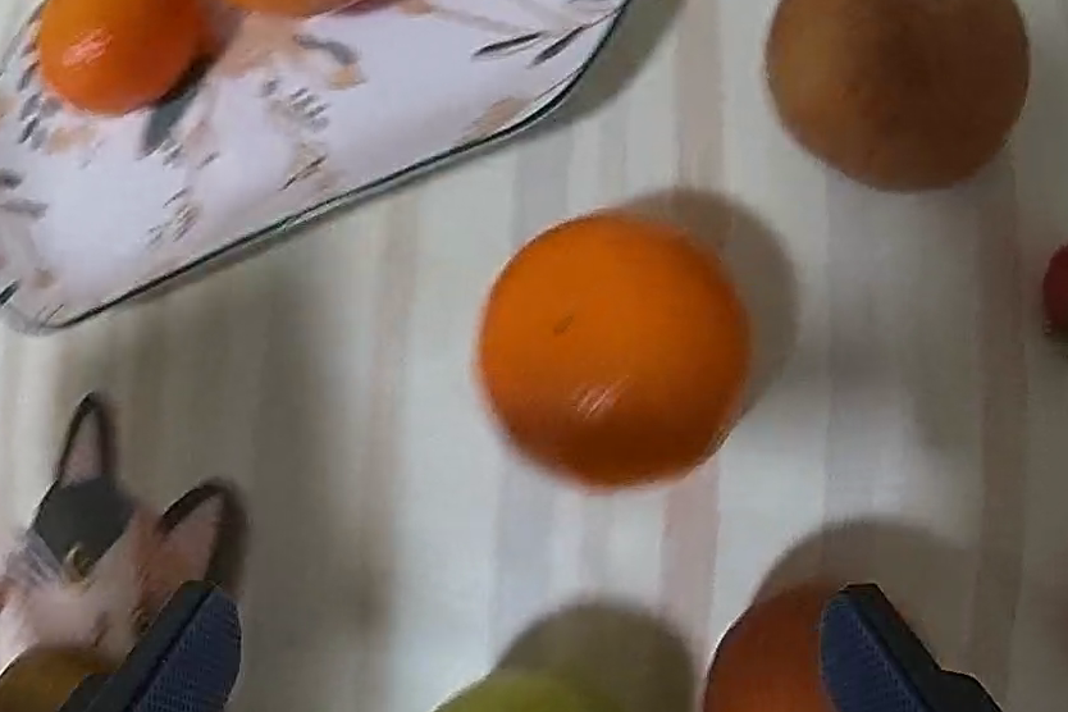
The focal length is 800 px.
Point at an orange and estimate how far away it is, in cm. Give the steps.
Pixel: (612, 328)
Edges: (485, 314), (744, 388)
Size in the image = sqrt((744 - 485)^2 + (388 - 314)^2) = 269 px
Physical size ≈ 5.8 cm
Distance = focal length * physical size / size in the image = 800 * 5.8 / 269 = 17.2 cm
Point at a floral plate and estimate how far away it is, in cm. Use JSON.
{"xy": [307, 114], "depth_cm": 23.5}
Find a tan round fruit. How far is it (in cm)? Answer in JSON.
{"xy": [898, 50], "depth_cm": 13.9}
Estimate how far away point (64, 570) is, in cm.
25.2
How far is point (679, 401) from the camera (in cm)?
15.8
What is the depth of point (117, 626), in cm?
24.2
